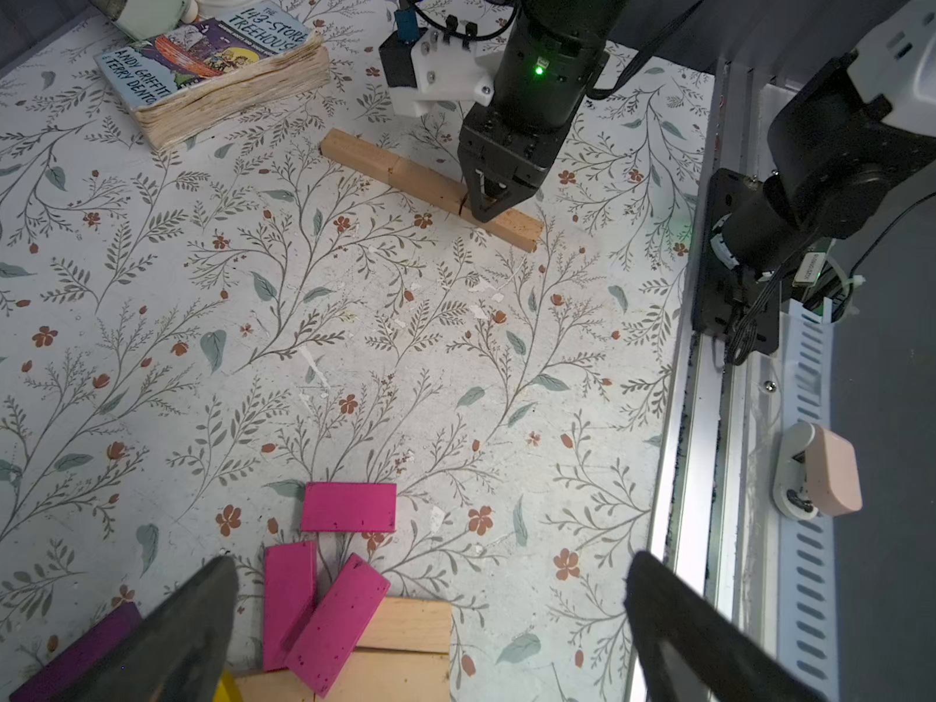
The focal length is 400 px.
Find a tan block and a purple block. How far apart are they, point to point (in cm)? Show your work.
Tan block: at (412, 625), depth: about 23.2 cm
Purple block: at (61, 674), depth: about 21.2 cm
Gap in the image plane: about 18.9 cm
Depth gap = 23.2 - 21.2 = 2.0 cm
Straight-line distance = sqrt(gap in the image plane^2 + depth gap^2) = sqrt(18.9^2 + 2.0^2) = 19.0 cm
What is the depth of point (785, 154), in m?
0.289
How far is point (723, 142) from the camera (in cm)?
45.1
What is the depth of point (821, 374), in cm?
33.9
